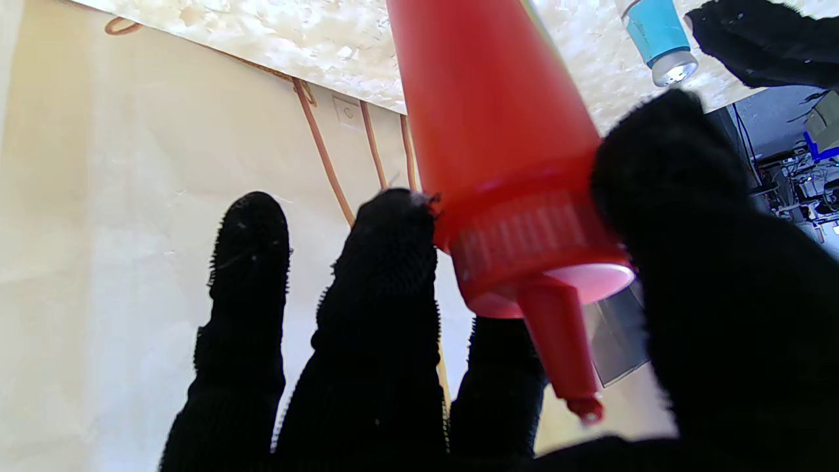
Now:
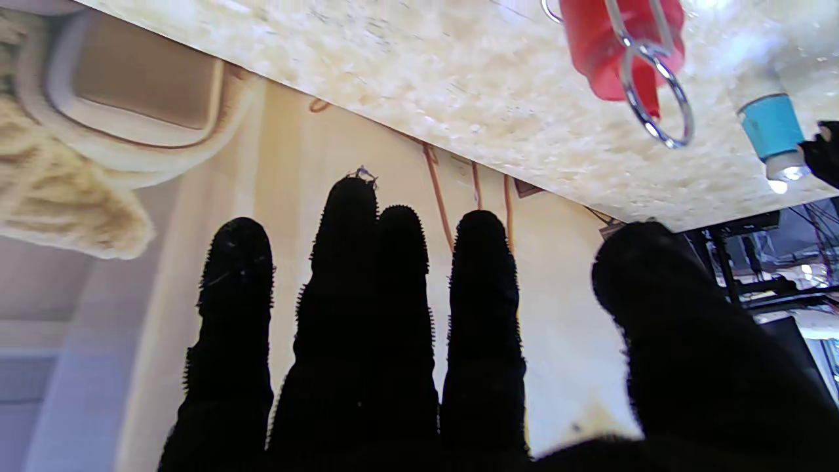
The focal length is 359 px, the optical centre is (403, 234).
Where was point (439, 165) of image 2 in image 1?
[317, 106]
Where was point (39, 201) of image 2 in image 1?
out of view
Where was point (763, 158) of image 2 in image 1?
[649, 63]
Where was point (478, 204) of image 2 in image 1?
[371, 149]
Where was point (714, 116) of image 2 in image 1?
[600, 23]
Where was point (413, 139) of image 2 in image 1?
[278, 74]
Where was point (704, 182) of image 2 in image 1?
[600, 106]
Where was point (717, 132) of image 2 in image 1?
[605, 44]
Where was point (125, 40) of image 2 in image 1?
out of view
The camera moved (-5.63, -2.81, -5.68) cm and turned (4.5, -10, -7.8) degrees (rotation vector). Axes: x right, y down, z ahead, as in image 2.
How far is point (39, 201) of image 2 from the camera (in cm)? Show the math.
Match in image 1: out of view, so can't triangulate
Estimated depth ≈ 19.9 cm
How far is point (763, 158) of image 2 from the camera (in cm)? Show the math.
Match in image 1: (649, 63)
Lens distortion: small
Without the rotation = (649, 63) rotated by (-4.5, 10, 7.8) degrees = (767, 116)
Disparity in y = 116 - 158 = -42 px
Pixels from centre = 116 - 234 = -118 px
Depth = (focal length × move down - pixels from centre × move ahead) / disparity = (359 × (-2.81) - (-118) × (-5.68)) / (-42) = (-1008.79 - 670.24) / (-42) = -1679.03 / (-42) = 40.0 cm
